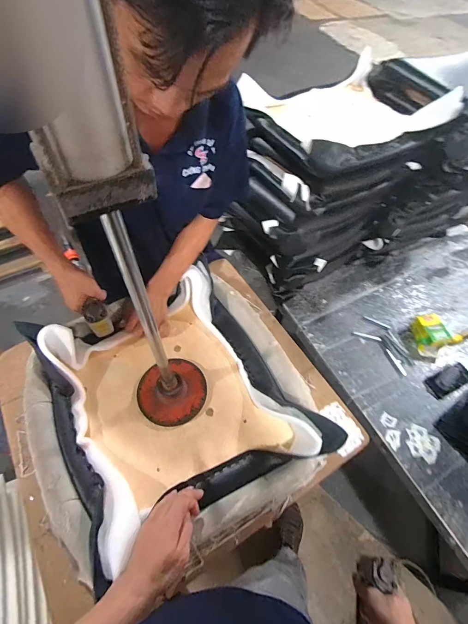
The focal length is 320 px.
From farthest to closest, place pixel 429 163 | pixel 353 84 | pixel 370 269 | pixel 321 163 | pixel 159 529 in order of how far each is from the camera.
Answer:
pixel 370 269 → pixel 353 84 → pixel 429 163 → pixel 321 163 → pixel 159 529

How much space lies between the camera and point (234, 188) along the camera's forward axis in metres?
0.74

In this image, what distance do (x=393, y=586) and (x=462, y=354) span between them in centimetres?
88.1

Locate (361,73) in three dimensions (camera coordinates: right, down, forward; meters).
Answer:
(0.454, -0.849, 1.135)

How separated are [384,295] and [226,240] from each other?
71.9cm

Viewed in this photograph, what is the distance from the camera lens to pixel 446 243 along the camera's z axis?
1.47 m

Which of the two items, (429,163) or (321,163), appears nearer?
(321,163)

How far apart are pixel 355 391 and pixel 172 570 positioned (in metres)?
0.78

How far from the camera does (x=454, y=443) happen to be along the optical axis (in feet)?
3.22

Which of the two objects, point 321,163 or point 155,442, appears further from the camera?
point 321,163

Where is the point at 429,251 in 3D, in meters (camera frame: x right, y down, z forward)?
(0.881, -0.274, 1.443)

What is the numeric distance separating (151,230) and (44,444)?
47.3cm

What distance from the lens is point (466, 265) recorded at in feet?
4.62

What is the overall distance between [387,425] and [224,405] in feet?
2.06

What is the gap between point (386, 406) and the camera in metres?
1.04

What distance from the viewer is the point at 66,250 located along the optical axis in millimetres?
738

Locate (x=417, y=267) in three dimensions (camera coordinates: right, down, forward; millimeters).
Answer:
(800, -192, 1391)

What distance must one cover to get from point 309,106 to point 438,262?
2.905 ft

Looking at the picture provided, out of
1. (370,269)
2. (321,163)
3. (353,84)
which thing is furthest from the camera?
(370,269)

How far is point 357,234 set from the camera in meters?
1.22

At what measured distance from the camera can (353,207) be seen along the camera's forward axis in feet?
3.46

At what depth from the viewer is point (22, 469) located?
63.5 cm

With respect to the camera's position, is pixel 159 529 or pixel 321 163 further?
pixel 321 163
